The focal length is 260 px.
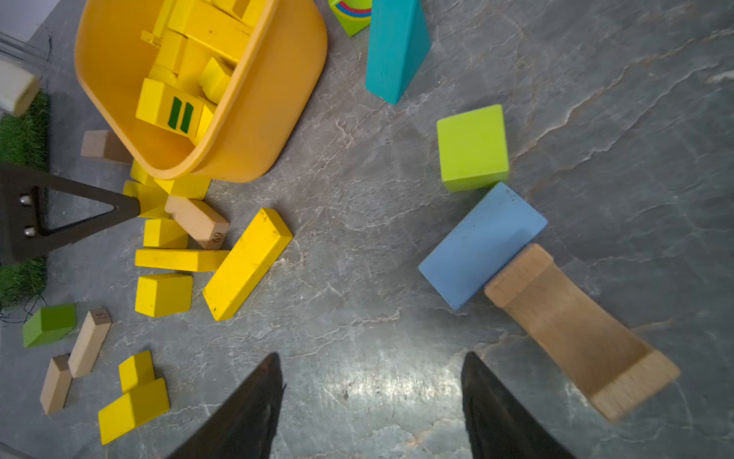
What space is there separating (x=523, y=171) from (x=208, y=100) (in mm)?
255

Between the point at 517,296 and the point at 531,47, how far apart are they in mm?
126

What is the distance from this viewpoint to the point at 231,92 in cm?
14.1

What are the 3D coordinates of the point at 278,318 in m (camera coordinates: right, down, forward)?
(-0.070, 0.069, 0.199)

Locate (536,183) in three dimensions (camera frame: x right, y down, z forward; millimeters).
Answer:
(88, -20, 135)

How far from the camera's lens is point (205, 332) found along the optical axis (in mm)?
233

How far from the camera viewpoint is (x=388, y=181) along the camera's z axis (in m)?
0.17

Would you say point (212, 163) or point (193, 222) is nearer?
point (212, 163)

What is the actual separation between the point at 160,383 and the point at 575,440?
0.33 metres

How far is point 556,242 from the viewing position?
13.0 cm

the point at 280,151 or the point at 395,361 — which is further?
the point at 280,151

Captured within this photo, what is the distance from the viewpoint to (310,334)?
0.18 metres

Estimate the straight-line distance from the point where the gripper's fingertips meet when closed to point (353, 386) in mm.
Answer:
88

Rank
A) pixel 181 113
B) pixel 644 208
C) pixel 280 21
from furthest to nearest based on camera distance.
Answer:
pixel 181 113
pixel 280 21
pixel 644 208

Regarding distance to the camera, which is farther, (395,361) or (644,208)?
(395,361)

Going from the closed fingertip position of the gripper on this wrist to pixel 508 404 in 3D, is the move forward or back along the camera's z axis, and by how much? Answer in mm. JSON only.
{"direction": "back", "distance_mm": 22}

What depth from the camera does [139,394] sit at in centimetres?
23.2

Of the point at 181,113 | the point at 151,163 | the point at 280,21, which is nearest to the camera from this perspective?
the point at 280,21

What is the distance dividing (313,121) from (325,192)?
5.5 cm

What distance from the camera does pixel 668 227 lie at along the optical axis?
11.3 cm

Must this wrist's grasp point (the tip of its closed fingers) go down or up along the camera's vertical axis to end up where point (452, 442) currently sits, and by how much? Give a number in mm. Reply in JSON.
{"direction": "down", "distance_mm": 61}

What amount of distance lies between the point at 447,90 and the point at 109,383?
0.44 metres

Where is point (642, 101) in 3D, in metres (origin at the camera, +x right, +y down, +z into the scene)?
(0.128, -0.053, 0.120)

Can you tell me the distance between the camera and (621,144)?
12.2 centimetres

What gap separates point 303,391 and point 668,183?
0.23 m

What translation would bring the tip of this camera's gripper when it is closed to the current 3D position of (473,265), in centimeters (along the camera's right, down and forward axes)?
(5.2, -3.1, 3.5)

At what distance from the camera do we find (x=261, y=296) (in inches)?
8.19
